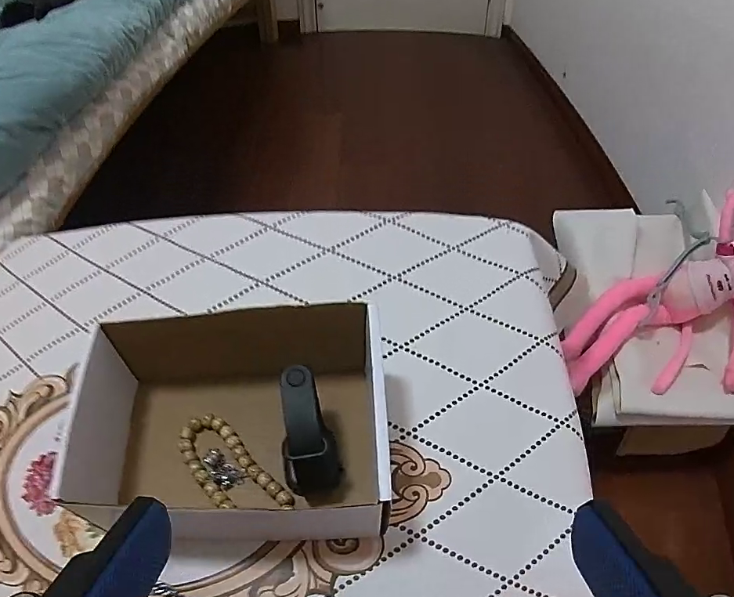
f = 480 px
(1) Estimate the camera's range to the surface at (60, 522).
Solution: Somewhere near 0.244 meters.
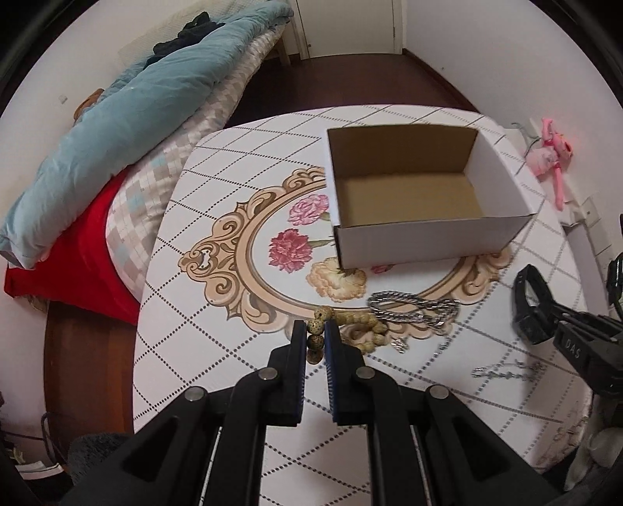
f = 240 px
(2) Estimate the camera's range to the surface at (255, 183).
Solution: Somewhere near 0.274 meters.
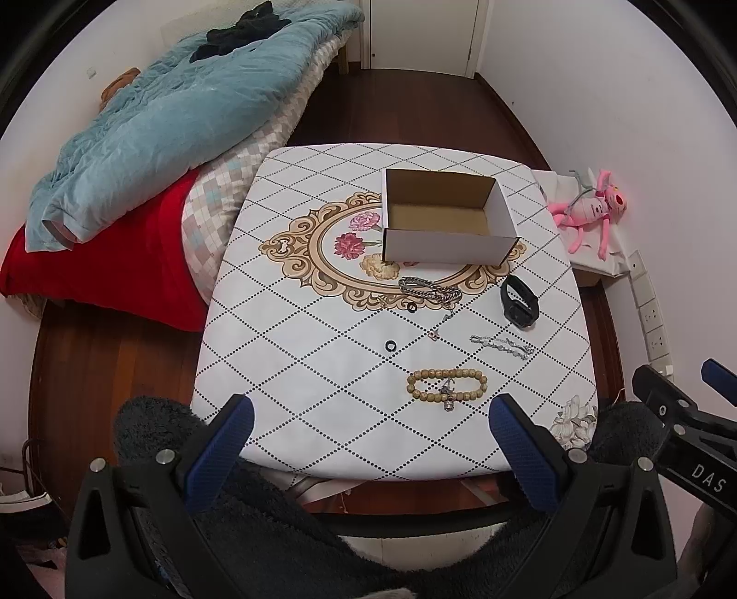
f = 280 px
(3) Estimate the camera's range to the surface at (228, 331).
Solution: Somewhere near 0.332 meters.
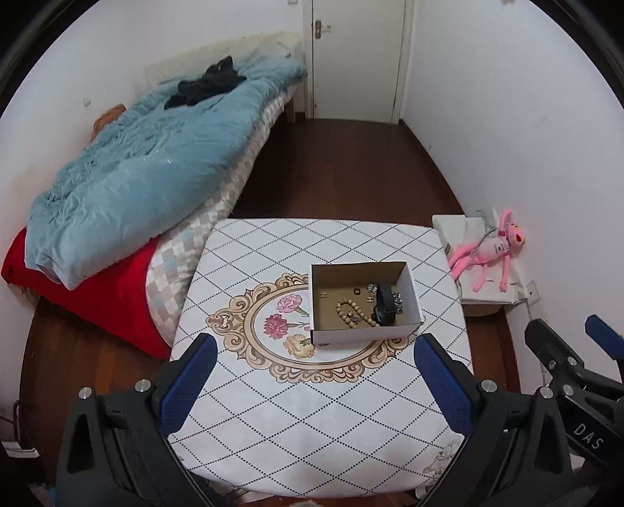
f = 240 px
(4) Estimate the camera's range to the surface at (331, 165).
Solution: Somewhere near 1.464 meters.
